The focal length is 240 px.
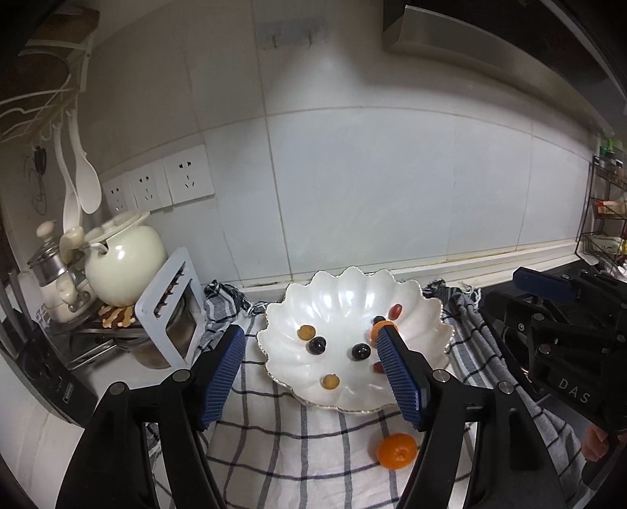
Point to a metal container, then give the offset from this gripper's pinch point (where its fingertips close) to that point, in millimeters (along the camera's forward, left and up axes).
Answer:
(173, 309), offset (190, 210, -32)

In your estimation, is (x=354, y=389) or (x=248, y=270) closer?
(x=354, y=389)

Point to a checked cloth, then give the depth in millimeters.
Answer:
[282,439], 247 millimeters

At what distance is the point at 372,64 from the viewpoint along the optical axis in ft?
0.896

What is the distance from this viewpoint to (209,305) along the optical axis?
0.424 metres

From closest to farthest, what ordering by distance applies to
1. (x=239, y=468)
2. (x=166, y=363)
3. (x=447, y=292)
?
(x=239, y=468), (x=166, y=363), (x=447, y=292)

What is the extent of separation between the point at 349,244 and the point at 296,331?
18.5cm

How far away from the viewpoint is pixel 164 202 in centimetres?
36.8

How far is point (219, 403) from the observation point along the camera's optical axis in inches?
3.07

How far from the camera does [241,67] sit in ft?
0.880

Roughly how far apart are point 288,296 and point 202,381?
33.2 centimetres

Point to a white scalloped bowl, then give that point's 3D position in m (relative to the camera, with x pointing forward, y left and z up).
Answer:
(345, 290), at (0.442, -0.064, -0.045)

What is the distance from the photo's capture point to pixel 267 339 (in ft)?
1.090

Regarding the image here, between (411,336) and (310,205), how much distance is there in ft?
0.905

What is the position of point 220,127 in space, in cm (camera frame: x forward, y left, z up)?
(31.9, 14.4, 22.0)

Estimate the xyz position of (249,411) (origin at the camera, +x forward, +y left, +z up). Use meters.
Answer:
(0.286, 0.085, -0.204)

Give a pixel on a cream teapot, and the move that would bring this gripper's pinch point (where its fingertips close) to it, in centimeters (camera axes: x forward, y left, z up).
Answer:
(125, 266), offset (14.6, 27.0, 3.4)

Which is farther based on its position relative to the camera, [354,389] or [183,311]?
[183,311]

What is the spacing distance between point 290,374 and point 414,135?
42.2cm

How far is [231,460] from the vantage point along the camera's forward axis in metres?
0.219

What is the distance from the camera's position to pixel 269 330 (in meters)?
0.347
